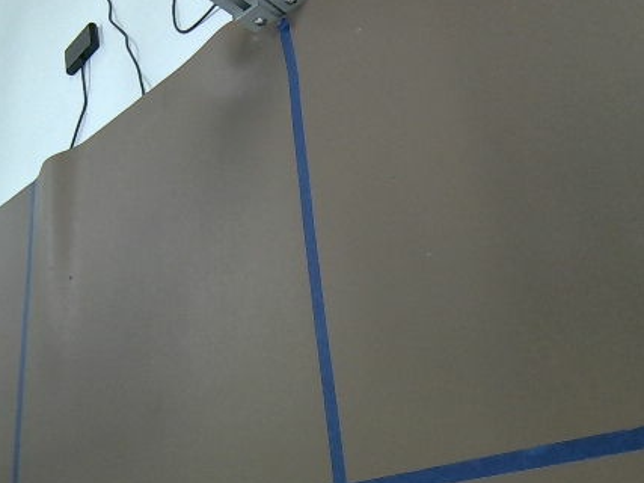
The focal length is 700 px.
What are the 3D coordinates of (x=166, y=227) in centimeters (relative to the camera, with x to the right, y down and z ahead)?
(-13.5, -1.2, 60.3)

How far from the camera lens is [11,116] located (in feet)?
3.80

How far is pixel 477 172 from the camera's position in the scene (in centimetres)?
41.2

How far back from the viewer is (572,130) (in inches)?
14.96

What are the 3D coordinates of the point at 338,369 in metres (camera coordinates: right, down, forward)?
(0.011, 0.081, 0.441)

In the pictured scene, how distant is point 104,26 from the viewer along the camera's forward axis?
101.7cm

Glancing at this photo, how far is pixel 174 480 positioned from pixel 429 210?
279mm

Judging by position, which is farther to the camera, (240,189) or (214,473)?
(240,189)

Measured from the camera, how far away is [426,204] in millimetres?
430

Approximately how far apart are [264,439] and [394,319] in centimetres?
12.7

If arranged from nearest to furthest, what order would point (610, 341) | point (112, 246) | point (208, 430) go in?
point (610, 341) < point (208, 430) < point (112, 246)

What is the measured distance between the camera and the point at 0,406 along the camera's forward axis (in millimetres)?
716

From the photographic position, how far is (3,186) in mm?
1107

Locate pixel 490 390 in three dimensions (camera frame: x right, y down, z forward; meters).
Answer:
(0.090, 0.080, 0.371)

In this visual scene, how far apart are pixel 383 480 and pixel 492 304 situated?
0.393 feet

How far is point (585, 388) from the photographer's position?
0.34 m

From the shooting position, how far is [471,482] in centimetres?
36.4

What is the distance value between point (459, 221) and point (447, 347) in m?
0.07

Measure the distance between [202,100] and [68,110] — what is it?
494mm

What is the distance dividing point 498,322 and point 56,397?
454 mm

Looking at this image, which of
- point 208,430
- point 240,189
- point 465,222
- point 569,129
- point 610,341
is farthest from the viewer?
point 240,189

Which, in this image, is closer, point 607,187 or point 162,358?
point 607,187

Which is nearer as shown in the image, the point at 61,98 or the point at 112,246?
the point at 112,246
